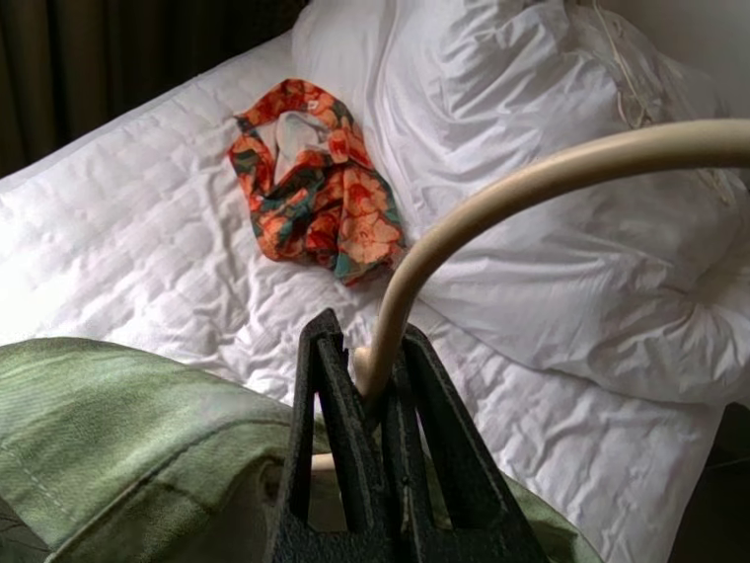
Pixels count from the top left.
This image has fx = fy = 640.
How far from the orange floral garment at <322, 208> is the pillow at <620, 287>?
=> Around 48.0 cm.
I'd like to know the width of the orange floral garment at <322, 208>.
=> Close to 22.2 cm.
